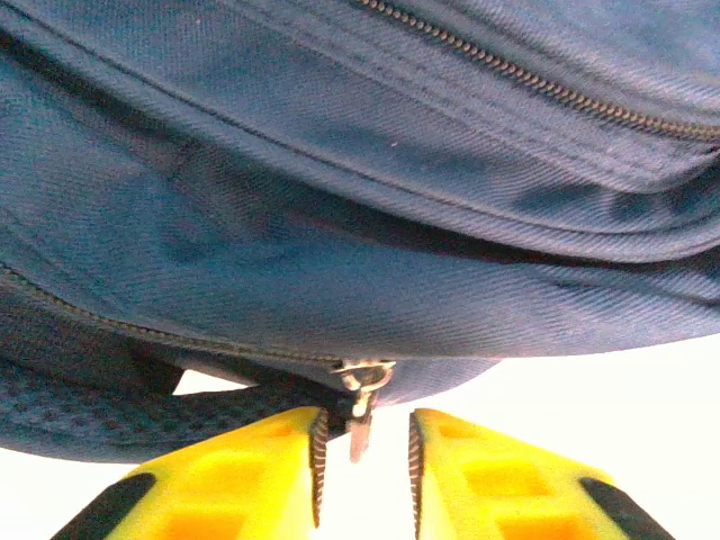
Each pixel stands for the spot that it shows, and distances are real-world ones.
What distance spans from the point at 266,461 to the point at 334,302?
29 mm

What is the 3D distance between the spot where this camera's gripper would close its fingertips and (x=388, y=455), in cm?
8.9

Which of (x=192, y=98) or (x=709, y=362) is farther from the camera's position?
(x=709, y=362)

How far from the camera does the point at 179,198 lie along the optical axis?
7.9cm

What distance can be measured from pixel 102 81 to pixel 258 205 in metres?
0.031

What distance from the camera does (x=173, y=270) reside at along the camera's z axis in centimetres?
7.8

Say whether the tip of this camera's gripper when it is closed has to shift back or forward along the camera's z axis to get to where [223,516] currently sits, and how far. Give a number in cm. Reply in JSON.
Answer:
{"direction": "back", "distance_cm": 3.5}

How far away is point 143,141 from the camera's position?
2.98 inches

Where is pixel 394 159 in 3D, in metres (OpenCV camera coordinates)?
(0.006, -0.019, 0.076)

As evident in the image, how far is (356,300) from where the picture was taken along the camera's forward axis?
8.0 cm

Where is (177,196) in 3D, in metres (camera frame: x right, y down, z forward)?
(-0.033, -0.013, 0.079)

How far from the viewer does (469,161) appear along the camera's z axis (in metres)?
0.079

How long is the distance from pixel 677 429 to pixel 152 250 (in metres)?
0.261

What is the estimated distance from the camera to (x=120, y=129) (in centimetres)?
7.5

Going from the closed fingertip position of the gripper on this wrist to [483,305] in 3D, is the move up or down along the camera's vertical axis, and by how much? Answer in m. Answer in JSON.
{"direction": "up", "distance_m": 0.028}

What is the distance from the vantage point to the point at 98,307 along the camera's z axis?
78mm

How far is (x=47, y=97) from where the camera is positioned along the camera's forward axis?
7.1 cm

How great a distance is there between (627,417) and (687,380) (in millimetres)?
45

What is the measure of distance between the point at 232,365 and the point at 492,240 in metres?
0.064

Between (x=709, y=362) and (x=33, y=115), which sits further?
(x=709, y=362)

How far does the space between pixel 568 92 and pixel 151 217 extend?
0.249 feet

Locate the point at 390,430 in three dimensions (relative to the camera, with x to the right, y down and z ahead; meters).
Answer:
(0.012, 0.064, 0.173)

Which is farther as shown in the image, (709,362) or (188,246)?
(709,362)

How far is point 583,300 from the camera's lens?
0.269 feet

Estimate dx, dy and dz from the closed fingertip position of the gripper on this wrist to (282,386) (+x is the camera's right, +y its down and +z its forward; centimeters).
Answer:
(-2.0, -0.6, 1.2)
